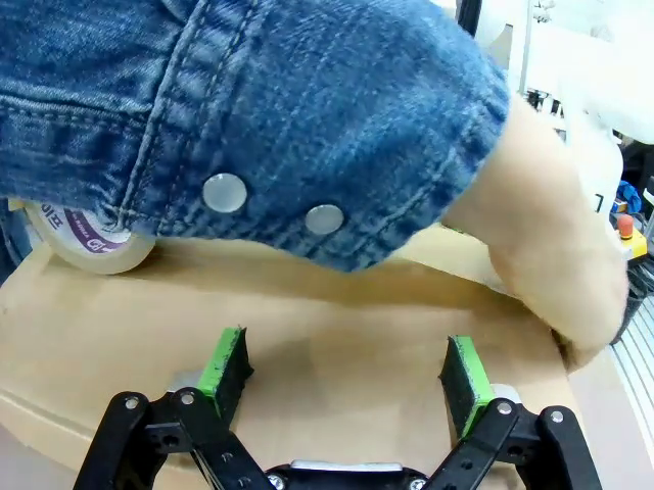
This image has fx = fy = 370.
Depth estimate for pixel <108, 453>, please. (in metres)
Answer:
approx. 0.070 metres
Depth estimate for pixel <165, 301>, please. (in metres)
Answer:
approx. 0.171 metres
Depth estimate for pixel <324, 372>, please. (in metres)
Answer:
approx. 0.141 metres
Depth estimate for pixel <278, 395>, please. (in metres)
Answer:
approx. 0.132 metres
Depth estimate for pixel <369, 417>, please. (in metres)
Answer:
approx. 0.125 metres
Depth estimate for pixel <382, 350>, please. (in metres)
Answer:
approx. 0.150 metres
